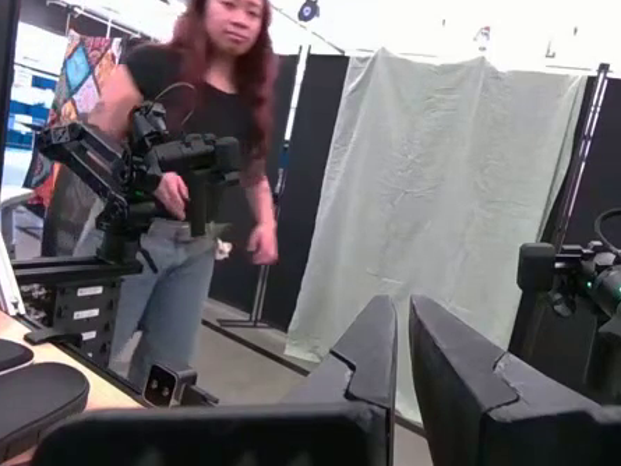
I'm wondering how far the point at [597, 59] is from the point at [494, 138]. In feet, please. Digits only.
2.1
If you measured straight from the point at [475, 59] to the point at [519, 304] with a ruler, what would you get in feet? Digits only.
4.5
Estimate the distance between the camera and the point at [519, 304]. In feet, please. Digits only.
7.4
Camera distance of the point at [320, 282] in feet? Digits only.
9.6
